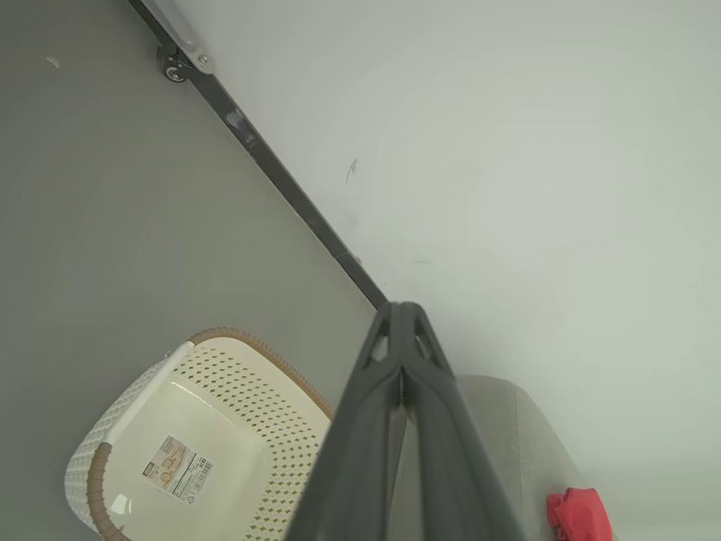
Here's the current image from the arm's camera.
Query: Guess how far pixel [673, 396] is from the lens. (Unit: m) Answer in JSON.
Result: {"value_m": 0.920}
Query: Going by depth from the camera, is pixel [104, 135] the nearer one relative to pixel [587, 440]? Answer in JSON.
Result: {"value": true}
Query: Does pixel [651, 288] or pixel [76, 270] sit farther from the camera? Answer in JSON.
Result: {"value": "pixel [651, 288]"}
Query: From where this photo was taken, how far away is pixel [449, 339], in m? Answer in JSON.
Result: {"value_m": 1.045}
Query: Find the depth of pixel [423, 289]. (Unit: m) Answer in JSON.
Result: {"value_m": 0.963}
Query: need distance pixel [423, 289] to pixel [449, 339]
(Unit: m) Answer in JSON.
Result: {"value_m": 0.196}
